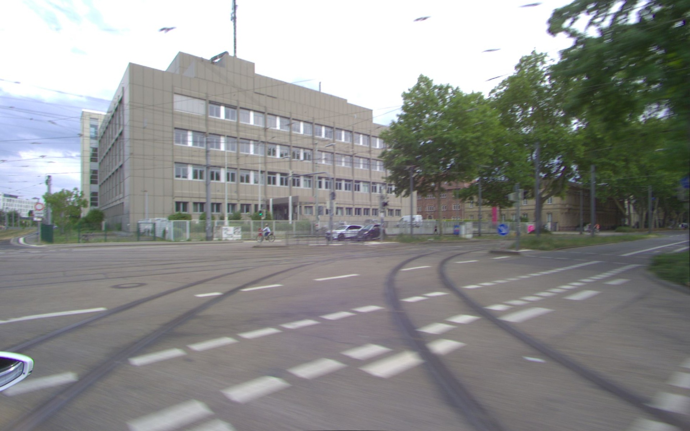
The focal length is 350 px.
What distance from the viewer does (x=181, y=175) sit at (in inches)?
2137

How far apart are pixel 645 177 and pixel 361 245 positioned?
83152mm

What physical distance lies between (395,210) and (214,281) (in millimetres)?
69251

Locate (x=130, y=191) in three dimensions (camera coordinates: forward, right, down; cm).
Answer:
(4574, -2781, -386)

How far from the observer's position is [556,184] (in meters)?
49.1

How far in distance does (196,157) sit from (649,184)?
3498 inches

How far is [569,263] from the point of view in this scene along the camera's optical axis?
14751mm

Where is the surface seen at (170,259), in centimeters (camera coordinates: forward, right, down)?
(1596, -790, 162)

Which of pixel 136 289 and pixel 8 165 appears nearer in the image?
pixel 136 289

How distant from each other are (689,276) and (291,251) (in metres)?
17.1

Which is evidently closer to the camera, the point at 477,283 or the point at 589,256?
the point at 477,283

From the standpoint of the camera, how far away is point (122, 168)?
52.9 metres

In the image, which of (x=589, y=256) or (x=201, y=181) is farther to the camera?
(x=201, y=181)

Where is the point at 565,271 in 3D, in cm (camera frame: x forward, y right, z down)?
(1211, 756, 163)

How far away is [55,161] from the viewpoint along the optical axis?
2485 centimetres

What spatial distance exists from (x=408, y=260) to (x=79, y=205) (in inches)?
1360

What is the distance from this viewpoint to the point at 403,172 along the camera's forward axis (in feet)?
107

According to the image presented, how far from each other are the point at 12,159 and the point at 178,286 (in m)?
23.2

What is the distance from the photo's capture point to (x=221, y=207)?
53409 mm

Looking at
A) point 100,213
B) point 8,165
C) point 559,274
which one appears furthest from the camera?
point 100,213

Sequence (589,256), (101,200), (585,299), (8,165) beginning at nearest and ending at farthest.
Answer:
(585,299) → (589,256) → (8,165) → (101,200)

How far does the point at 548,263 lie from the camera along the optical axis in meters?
14.6

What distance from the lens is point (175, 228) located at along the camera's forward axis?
35.1 metres
